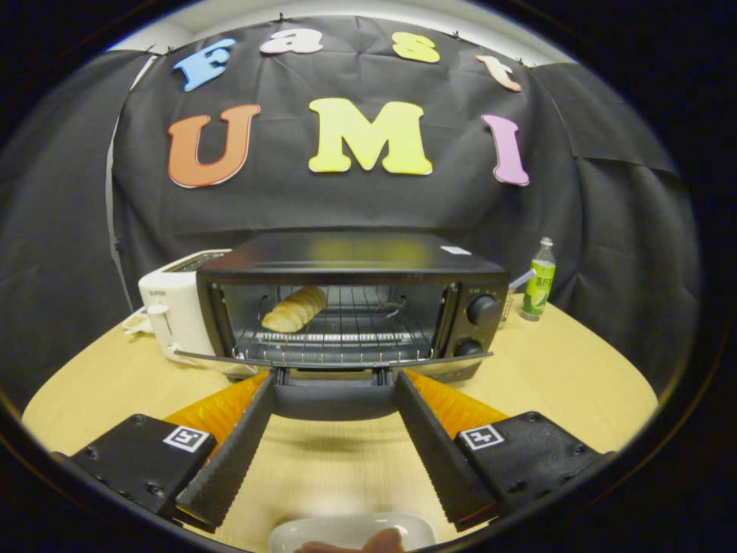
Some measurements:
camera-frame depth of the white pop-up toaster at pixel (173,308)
25.2 cm

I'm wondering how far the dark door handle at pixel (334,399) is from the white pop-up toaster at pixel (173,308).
26.6 cm

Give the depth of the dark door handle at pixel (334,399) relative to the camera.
13.1 cm

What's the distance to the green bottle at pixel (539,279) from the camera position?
45.0 cm

